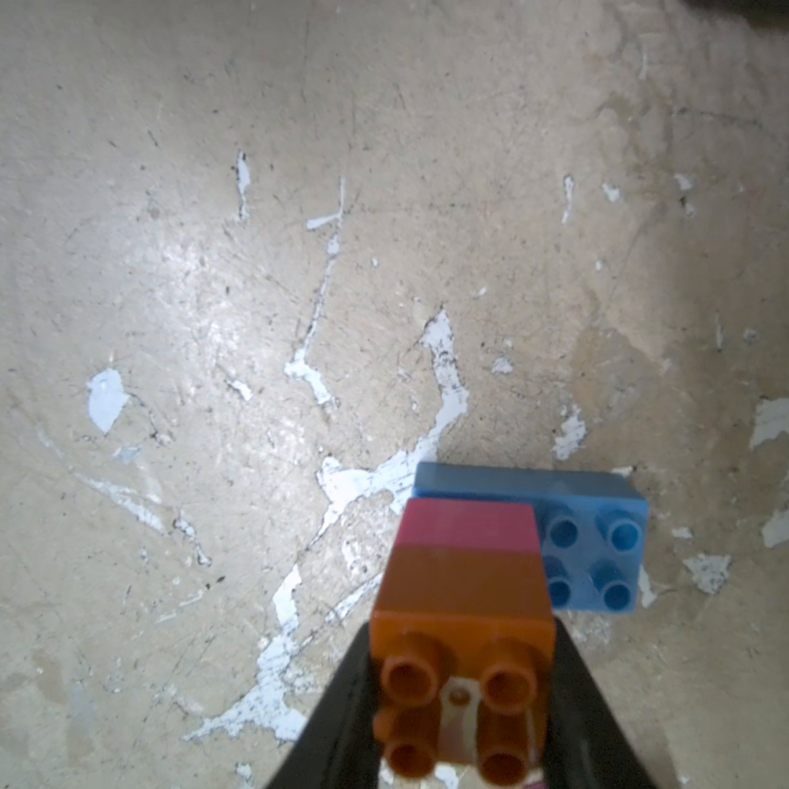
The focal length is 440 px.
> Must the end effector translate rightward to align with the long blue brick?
yep
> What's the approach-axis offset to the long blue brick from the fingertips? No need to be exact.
around 3 cm
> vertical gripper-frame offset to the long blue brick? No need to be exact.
up by 1 cm
